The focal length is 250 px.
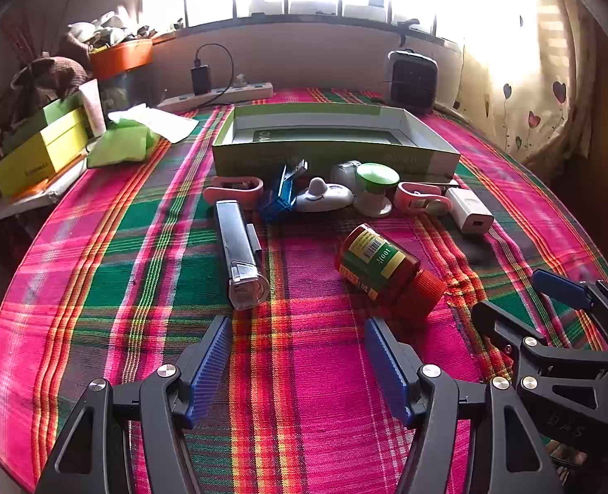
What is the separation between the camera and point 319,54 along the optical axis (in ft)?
1.764

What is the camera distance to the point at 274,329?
124mm

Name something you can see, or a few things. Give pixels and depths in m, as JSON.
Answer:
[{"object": "white gadget", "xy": [322, 195], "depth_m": 0.169}, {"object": "white charger", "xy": [469, 210], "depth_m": 0.172}, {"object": "open green cardboard box", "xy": [335, 156], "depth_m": 0.211}, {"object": "green-topped spool", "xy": [376, 187], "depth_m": 0.173}, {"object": "small black heater", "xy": [412, 80], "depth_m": 0.407}, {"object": "black torch", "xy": [239, 246], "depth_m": 0.129}]

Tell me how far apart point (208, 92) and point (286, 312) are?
0.537 meters

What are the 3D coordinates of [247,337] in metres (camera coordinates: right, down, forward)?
(-0.028, 0.046, 0.120)

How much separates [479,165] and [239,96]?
46.9 cm

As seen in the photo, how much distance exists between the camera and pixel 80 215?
19.3 cm

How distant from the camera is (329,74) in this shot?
576 millimetres

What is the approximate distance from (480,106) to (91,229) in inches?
34.97

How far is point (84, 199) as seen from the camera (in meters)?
0.215

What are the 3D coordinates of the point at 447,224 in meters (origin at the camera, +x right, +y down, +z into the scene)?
(0.120, -0.020, 0.188)

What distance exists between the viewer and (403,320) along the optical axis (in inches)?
5.01

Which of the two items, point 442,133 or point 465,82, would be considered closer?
point 442,133

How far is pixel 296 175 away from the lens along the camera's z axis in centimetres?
18.7

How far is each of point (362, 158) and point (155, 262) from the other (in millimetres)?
189

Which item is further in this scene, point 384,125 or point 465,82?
point 465,82

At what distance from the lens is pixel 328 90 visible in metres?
0.553

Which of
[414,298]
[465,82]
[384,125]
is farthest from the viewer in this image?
[465,82]
